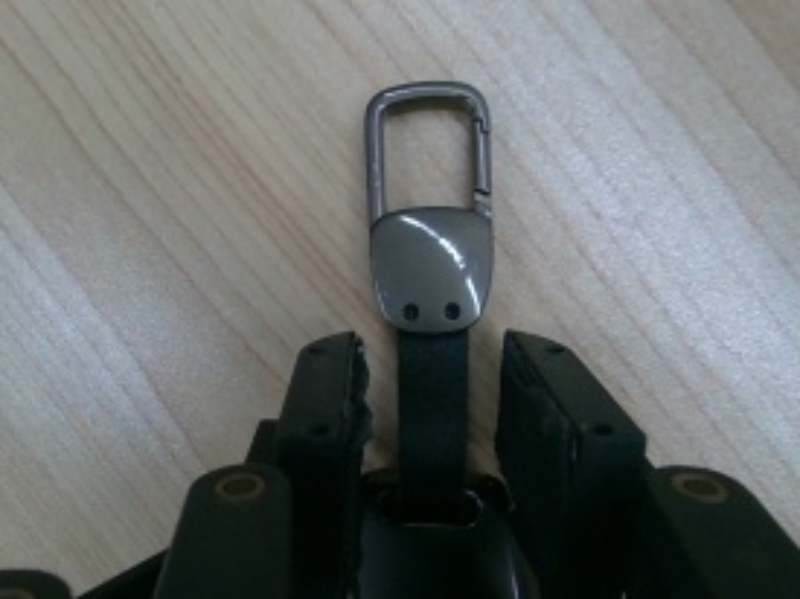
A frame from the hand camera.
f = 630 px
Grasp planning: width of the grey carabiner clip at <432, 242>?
2.0 cm
